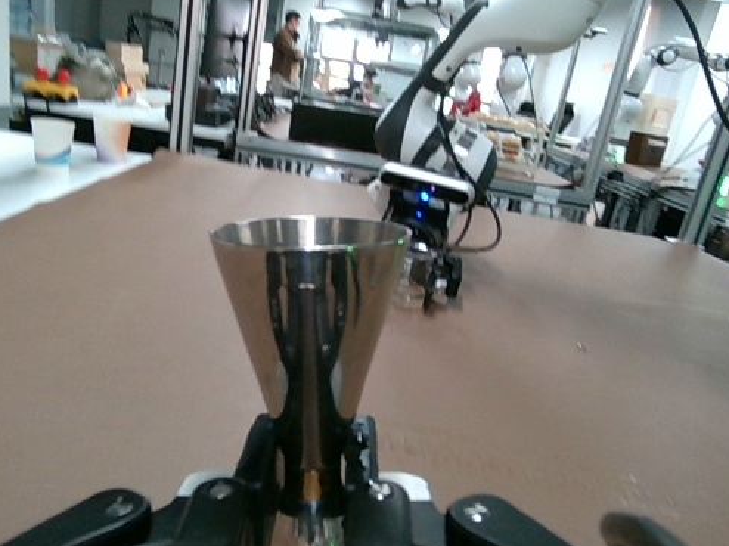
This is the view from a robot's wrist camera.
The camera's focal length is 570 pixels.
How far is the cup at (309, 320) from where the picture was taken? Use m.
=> 0.116
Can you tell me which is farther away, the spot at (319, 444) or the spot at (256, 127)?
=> spot at (256, 127)
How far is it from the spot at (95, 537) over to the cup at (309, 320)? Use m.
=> 0.055
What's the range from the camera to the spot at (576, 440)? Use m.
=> 0.437
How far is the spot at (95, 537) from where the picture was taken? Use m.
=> 0.102
